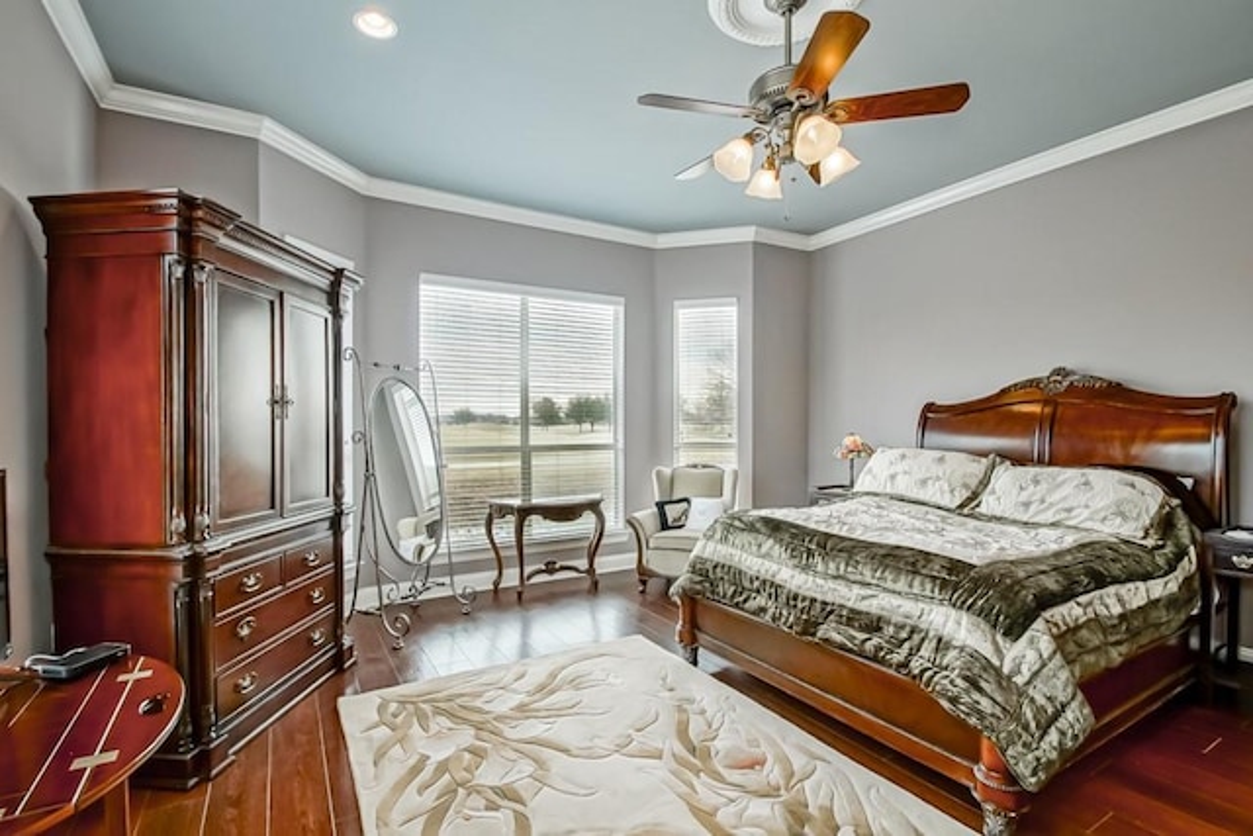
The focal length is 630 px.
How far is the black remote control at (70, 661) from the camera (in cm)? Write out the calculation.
Edge pixels: (22, 669), (131, 650)
Actual span parallel to the image plane ~ 30.4 cm
Span in pixels = sqrt((131 - 22)**2 + (669 - 650)**2) = 111 px
Distance = focal length * actual span / span in pixels = 630 * 30.4 / 111 = 172.5 cm
